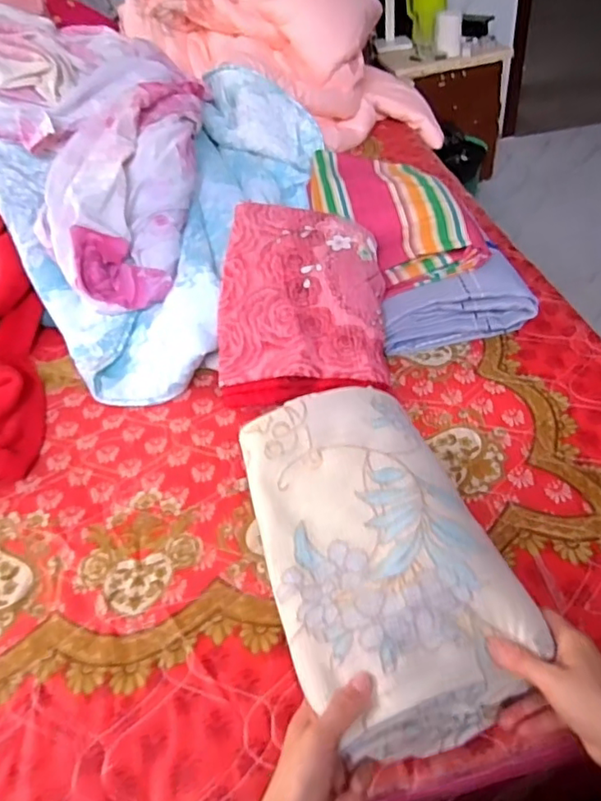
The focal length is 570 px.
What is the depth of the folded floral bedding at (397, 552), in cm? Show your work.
Endpoints: (264, 414), (478, 735)
Actual size: about 38.3 cm
Apparent size = sqrt((478 - 264)^2 + (735 - 414)^2) = 386 px
Distance = focal length * actual size / apparent size = 570 * 38.3 / 386 = 56.6 cm
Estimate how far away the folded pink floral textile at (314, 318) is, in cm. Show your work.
Endpoints: (278, 205), (278, 404)
Actual size: about 31.2 cm
Apparent size = 404 - 205 = 199 px
Distance = focal length * actual size / apparent size = 570 * 31.2 / 199 = 89.4 cm
